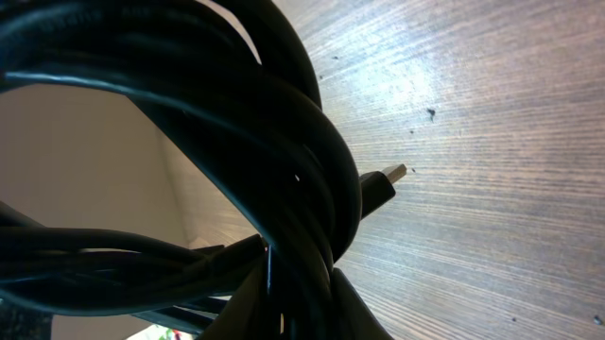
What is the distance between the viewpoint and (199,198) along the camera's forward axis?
0.703m

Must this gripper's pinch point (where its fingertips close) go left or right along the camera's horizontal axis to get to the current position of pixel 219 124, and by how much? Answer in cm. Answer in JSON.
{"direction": "left", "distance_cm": 1.7}

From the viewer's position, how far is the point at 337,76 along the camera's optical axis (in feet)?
0.951

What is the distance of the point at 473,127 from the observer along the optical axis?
0.682ft

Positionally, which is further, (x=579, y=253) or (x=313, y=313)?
(x=579, y=253)

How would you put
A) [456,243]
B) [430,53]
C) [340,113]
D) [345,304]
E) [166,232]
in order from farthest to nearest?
[166,232] → [340,113] → [456,243] → [430,53] → [345,304]

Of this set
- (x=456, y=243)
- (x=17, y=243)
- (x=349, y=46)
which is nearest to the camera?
(x=17, y=243)

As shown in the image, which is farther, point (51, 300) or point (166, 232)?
point (166, 232)

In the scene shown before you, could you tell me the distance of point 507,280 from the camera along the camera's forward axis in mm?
215

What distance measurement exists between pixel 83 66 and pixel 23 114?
0.853 metres

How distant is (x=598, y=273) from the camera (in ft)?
0.574

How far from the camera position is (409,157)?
0.827 ft

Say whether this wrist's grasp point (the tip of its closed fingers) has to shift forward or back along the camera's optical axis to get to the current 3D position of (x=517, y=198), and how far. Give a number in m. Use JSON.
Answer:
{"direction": "forward", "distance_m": 0.103}

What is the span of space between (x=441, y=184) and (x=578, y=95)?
0.320 ft

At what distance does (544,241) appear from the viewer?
191mm

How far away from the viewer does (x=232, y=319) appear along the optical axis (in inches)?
2.42

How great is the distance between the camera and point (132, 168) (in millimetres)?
811

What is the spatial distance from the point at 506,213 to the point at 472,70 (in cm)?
9.9

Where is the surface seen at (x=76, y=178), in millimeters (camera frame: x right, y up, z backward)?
(-542, -24, -737)

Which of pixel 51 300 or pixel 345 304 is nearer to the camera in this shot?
pixel 345 304

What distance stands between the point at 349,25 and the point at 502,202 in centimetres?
18.5

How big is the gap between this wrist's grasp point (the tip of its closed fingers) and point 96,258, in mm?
65

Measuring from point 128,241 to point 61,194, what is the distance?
79.9 centimetres

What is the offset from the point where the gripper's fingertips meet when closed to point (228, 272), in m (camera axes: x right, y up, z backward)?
(-0.023, 0.001, -0.006)

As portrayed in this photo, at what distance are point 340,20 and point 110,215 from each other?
2.523ft

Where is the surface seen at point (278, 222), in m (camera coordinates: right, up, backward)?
(-0.005, -0.013, -0.073)

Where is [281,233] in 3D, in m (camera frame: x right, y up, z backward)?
(-0.004, -0.015, -0.073)
